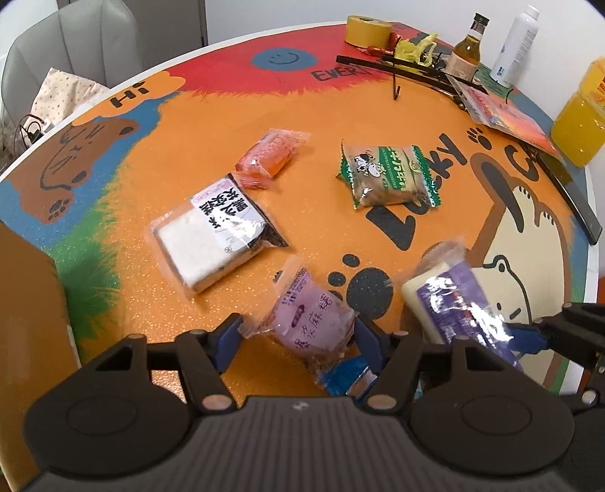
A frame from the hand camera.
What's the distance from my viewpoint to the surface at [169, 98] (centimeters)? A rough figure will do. Approximately 27 cm.
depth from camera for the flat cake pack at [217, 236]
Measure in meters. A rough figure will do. Approximately 0.16 m.
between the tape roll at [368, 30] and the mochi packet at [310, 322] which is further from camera The tape roll.
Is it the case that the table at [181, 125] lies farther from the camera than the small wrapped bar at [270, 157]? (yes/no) Yes.
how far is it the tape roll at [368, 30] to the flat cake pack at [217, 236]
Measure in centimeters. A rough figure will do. Approximately 44 cm.
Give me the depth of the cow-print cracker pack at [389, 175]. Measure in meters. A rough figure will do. Approximately 0.20 m.
